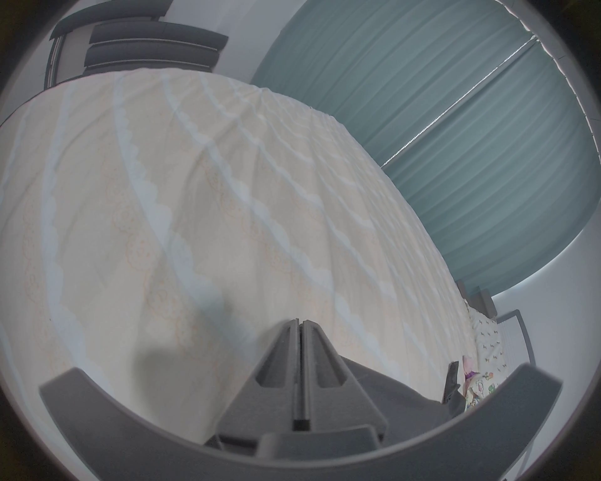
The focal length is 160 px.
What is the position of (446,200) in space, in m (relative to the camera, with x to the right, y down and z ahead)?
(1.134, -0.308, 0.965)

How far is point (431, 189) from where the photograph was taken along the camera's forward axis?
1003 mm

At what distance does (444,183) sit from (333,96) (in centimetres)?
113.3

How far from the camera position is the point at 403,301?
0.216 m

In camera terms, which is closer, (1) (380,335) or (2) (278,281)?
(2) (278,281)

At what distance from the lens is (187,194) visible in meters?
0.102

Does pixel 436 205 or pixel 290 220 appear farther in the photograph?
pixel 436 205

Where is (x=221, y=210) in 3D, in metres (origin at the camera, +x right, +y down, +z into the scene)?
(-0.060, -0.023, 0.115)

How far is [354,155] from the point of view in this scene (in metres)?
0.535

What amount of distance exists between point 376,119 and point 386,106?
0.134 metres

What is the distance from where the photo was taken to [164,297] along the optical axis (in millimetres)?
67

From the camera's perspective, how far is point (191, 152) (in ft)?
0.407

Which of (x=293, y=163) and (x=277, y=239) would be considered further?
(x=293, y=163)

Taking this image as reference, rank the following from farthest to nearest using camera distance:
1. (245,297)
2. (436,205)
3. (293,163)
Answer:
(436,205) → (293,163) → (245,297)

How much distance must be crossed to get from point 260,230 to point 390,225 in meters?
0.336

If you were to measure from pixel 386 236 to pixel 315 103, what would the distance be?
1500 millimetres

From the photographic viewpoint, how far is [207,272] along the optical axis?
8.8cm

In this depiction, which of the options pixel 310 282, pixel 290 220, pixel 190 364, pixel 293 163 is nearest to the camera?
pixel 190 364

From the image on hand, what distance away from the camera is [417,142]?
91.7cm

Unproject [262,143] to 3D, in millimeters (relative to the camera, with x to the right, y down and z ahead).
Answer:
(-52, -136, 204)

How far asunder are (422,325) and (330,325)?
0.238 m

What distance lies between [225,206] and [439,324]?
0.483m

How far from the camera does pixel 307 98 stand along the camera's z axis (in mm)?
1186
